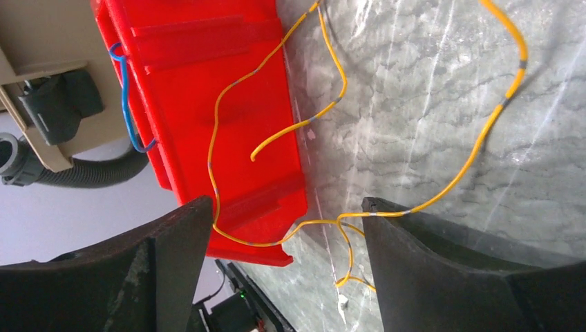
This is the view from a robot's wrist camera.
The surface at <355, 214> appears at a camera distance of 16.1cm.
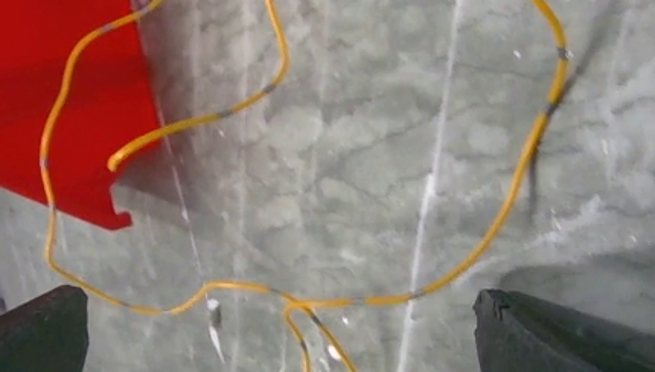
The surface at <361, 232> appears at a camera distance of 18.2cm.
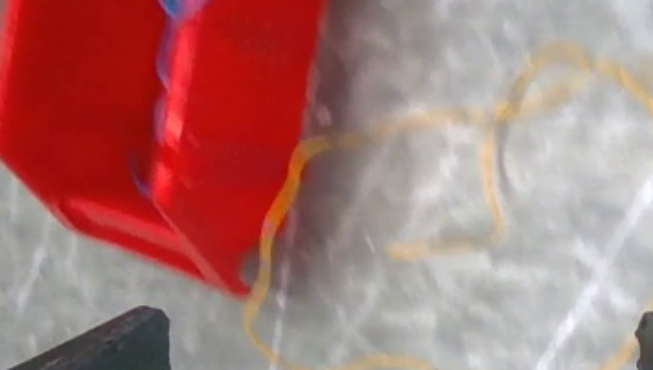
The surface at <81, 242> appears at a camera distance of 45.7cm.
